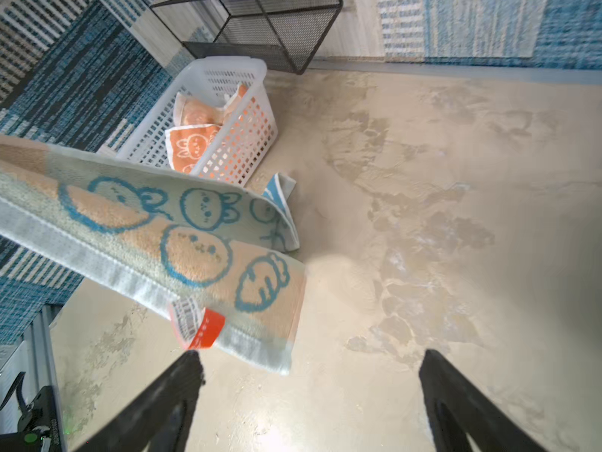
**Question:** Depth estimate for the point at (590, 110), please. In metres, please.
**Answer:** The point at (590, 110) sits about 0.234 metres away.

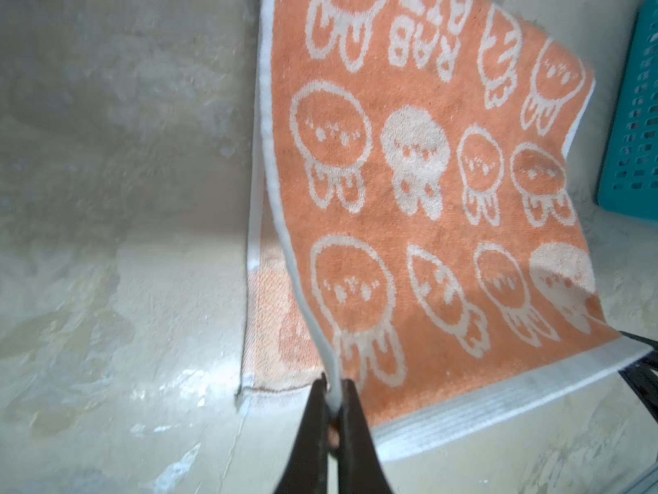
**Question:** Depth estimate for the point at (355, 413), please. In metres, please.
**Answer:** The point at (355, 413) sits about 0.078 metres away.

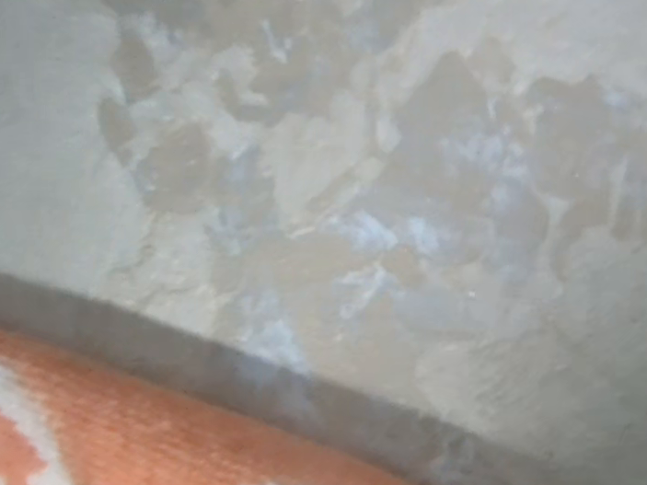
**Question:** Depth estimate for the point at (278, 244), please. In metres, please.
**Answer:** The point at (278, 244) sits about 0.134 metres away.

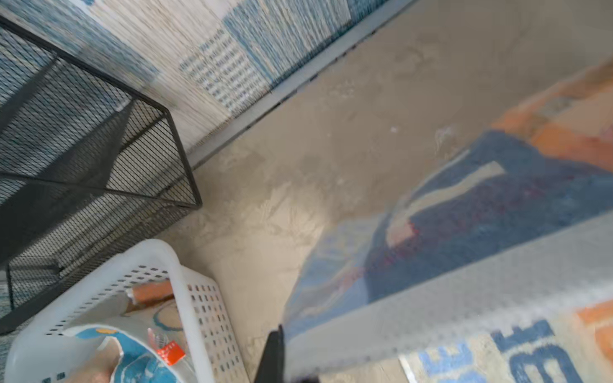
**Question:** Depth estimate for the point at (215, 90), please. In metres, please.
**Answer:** The point at (215, 90) sits about 0.353 metres away.

